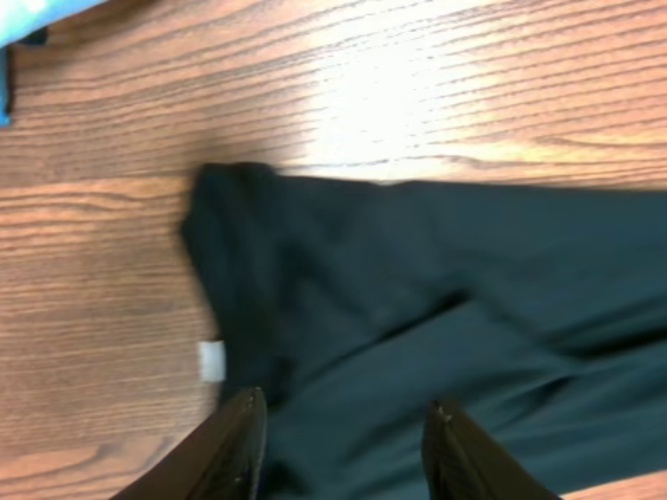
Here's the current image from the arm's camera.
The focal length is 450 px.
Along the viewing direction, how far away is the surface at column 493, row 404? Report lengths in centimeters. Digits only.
29.2
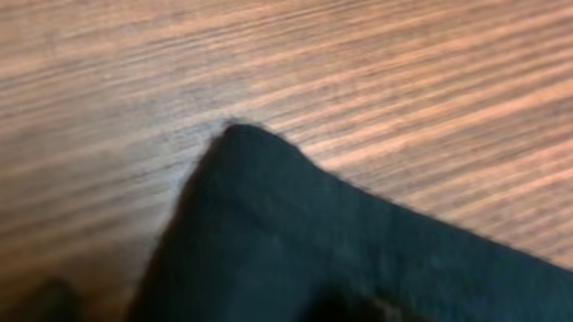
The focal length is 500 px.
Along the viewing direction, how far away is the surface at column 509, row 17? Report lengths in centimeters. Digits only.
15.0
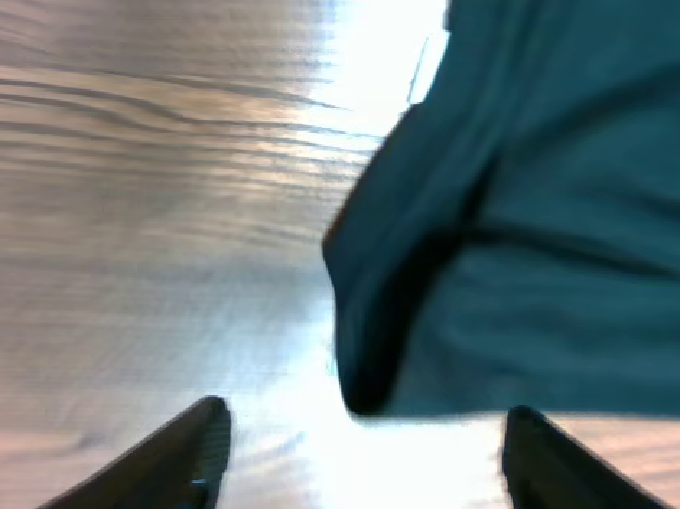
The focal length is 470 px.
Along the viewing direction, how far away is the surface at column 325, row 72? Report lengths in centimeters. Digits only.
17.4
